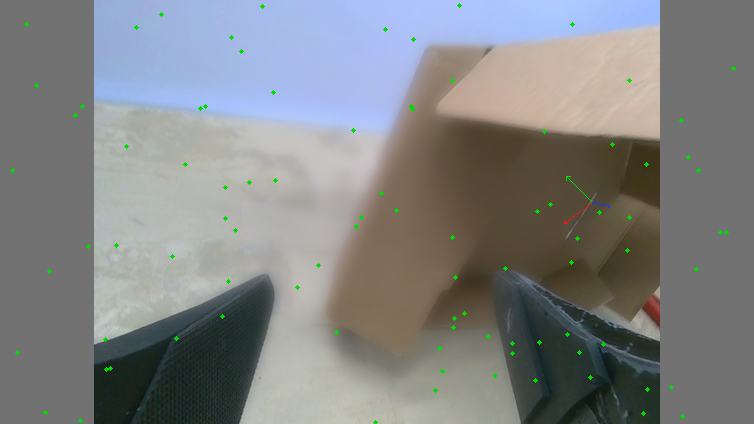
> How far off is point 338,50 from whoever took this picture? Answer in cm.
52.7
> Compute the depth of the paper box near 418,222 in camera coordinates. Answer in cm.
22.2
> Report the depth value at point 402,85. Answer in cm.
59.8
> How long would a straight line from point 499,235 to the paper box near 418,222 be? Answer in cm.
14.9
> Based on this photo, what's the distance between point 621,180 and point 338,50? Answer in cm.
38.9
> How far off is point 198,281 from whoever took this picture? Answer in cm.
30.3
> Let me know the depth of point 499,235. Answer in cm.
34.1
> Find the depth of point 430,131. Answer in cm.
20.2
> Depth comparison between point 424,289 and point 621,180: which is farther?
point 621,180
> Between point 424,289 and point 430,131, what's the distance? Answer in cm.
9.9
